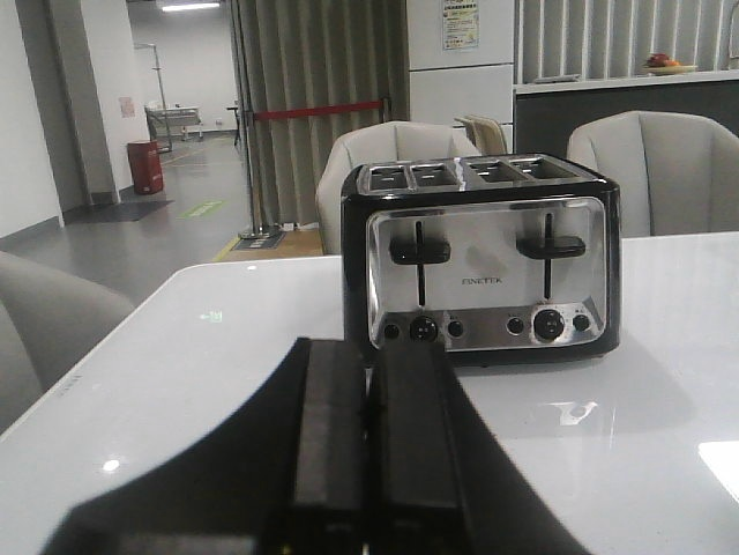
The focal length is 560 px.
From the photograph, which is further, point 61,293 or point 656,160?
point 656,160

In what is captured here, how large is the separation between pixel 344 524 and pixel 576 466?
1.266 feet

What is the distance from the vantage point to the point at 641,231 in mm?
1394

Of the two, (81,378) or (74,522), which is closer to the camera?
(74,522)

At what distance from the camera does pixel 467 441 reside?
8.4 centimetres

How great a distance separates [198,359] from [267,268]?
30.4cm

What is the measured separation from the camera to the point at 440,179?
598 mm

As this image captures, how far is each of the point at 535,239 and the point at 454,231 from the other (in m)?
0.072

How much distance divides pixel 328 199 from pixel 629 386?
106.2 centimetres

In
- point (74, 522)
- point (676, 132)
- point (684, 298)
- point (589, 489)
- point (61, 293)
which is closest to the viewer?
point (74, 522)

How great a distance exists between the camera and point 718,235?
2.979 ft

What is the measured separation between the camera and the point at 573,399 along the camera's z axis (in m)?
0.491

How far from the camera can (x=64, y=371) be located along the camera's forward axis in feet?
2.343

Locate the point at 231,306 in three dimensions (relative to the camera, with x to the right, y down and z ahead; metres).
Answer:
(-0.185, 0.073, 0.754)

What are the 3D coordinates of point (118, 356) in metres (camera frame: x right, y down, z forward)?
(-0.281, 0.117, 0.635)

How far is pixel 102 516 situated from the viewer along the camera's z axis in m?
0.061

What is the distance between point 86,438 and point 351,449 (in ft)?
1.588

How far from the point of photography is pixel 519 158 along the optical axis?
0.666 meters

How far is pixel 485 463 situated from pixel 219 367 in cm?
55.1

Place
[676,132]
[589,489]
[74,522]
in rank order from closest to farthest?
[74,522], [589,489], [676,132]

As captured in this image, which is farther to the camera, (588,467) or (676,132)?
(676,132)

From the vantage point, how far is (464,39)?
3.324 m

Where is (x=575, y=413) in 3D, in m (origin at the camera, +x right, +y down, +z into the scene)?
(0.169, 0.133, 0.469)
